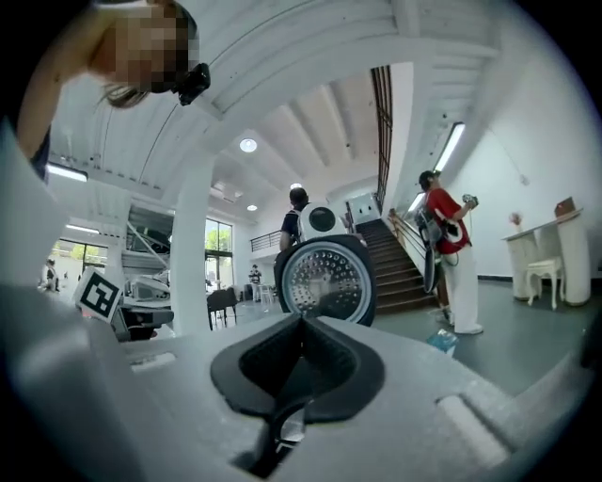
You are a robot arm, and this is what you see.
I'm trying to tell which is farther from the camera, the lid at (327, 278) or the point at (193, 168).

point at (193, 168)

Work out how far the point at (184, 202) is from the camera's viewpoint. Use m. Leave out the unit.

1.047

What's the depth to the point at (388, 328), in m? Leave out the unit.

1.509

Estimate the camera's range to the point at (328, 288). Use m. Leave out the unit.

0.337

